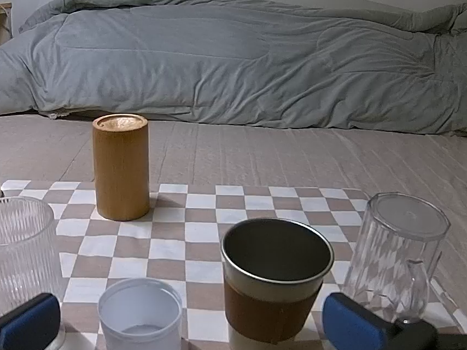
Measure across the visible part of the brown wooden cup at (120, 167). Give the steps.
True span ≈ 6.8 cm
Edges: (93, 168), (148, 167)
Apparent span = sqrt((148 - 93)^2 + (168 - 167)^2) = 55 px
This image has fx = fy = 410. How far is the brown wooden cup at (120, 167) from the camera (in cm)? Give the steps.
Depth = focal length * true span / apparent span = 410 * 6.8 / 55 = 50.7 cm
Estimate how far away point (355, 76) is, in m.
1.150
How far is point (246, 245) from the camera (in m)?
0.318
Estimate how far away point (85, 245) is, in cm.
45.4
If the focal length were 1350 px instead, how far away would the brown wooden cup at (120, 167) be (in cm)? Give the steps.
Depth = focal length * true span / apparent span = 1350 * 6.8 / 55 = 166.9 cm
